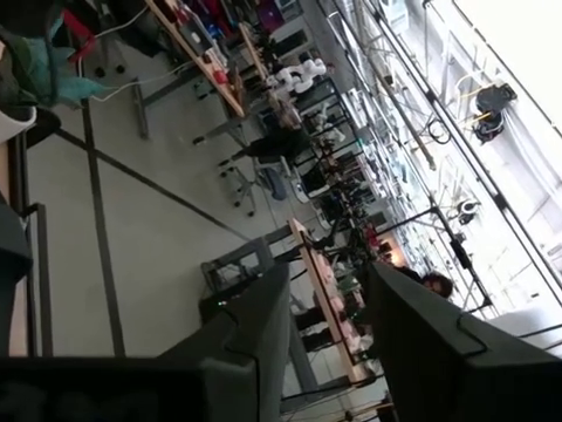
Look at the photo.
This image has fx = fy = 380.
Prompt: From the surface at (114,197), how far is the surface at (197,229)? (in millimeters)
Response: Around 897 millimeters.

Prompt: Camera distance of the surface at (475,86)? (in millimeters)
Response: Somewhere near 3710 millimeters.

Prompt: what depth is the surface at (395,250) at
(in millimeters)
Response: I'd say 3837 millimeters.

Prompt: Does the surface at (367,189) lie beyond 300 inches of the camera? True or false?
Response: False

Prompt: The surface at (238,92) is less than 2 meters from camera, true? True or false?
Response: False

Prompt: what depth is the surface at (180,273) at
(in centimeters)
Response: Its depth is about 260.9 centimeters.

